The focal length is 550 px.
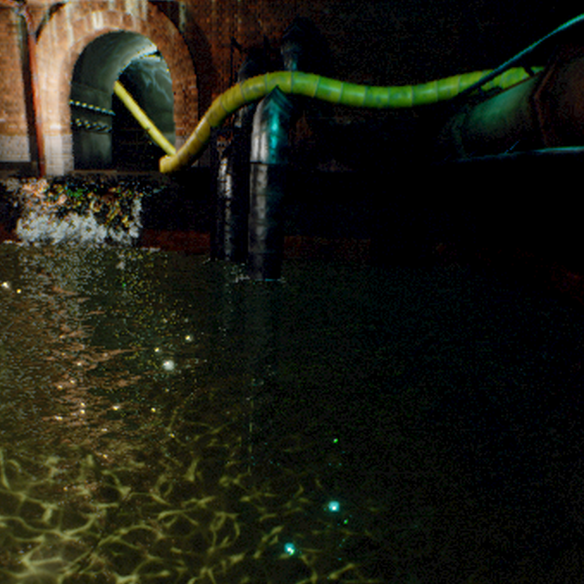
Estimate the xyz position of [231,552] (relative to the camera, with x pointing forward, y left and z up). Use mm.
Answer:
(8674, 1025, -4372)

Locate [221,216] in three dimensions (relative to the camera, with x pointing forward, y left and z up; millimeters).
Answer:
(12129, 1581, 1560)

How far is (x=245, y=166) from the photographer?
1164 centimetres

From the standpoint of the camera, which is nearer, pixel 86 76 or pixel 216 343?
pixel 216 343

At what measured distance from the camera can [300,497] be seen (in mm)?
10442

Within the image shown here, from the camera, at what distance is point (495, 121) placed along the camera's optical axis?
26.3 feet

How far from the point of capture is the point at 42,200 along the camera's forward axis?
13132mm

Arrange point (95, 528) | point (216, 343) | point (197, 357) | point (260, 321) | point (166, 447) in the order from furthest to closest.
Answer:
point (197, 357), point (216, 343), point (166, 447), point (260, 321), point (95, 528)

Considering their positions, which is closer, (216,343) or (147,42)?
(216,343)

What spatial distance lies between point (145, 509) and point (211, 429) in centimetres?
312

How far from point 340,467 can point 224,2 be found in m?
11.3

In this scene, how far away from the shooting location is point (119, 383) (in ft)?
44.5

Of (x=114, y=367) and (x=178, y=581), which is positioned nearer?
(x=178, y=581)

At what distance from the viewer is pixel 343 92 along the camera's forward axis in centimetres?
1132

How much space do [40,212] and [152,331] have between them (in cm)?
389

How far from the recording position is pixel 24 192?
43.9ft

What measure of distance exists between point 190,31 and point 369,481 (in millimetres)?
11530

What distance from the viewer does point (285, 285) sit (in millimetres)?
13205

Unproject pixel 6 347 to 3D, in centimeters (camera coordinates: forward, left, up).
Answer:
(1406, 768, -149)

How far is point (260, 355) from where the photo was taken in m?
10.4

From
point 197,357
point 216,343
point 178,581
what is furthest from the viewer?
point 197,357

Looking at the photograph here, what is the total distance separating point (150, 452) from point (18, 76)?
35.0 feet

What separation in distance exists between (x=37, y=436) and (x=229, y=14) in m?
11.0
